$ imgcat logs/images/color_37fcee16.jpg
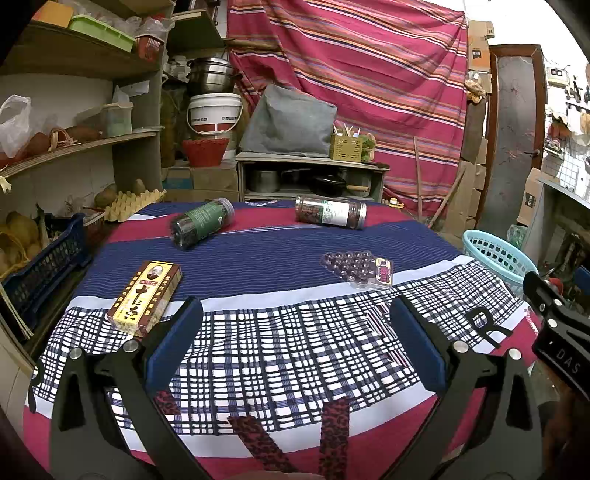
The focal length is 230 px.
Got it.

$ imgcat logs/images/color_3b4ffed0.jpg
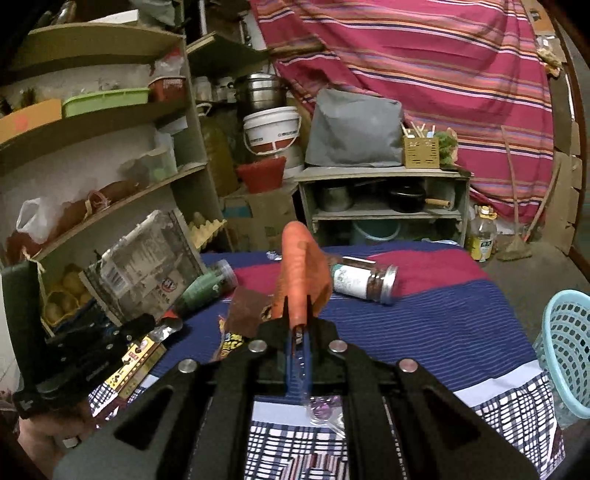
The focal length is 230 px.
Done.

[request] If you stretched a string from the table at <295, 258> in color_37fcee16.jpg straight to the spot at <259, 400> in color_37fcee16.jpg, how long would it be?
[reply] About 238 millimetres, straight-line.
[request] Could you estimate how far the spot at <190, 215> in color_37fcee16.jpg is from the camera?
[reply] 365 millimetres.
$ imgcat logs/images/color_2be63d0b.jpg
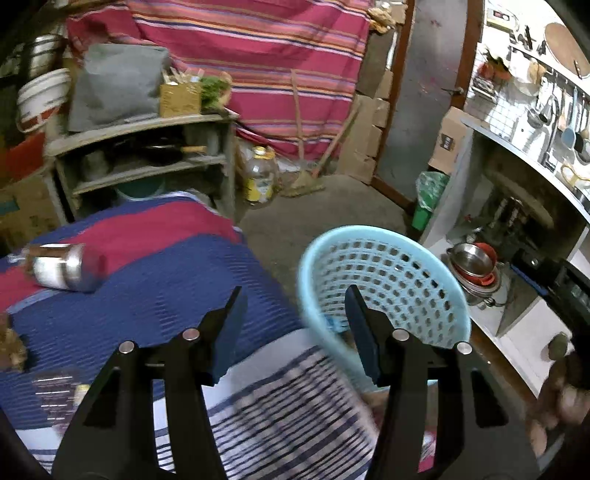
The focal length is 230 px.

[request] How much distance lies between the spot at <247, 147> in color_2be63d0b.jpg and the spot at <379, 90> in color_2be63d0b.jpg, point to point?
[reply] It comes to 1070 millimetres.
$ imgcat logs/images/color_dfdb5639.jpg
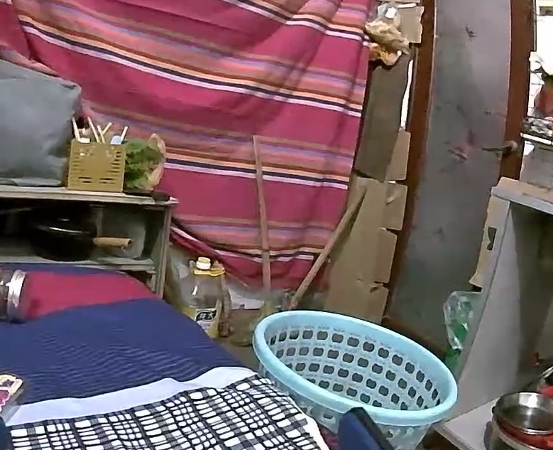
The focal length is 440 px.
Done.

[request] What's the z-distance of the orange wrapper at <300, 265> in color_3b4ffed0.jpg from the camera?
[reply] Around 123 millimetres.
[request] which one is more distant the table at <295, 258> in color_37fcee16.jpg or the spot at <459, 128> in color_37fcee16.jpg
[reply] The spot at <459, 128> in color_37fcee16.jpg.
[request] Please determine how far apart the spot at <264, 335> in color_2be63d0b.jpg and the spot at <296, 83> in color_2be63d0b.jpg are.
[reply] Just about 1440 millimetres.
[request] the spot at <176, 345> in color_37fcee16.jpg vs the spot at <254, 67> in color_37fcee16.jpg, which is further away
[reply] Probably the spot at <254, 67> in color_37fcee16.jpg.
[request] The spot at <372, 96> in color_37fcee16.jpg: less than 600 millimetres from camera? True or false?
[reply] False.
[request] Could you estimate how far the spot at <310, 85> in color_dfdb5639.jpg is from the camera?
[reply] 1844 millimetres, roughly.
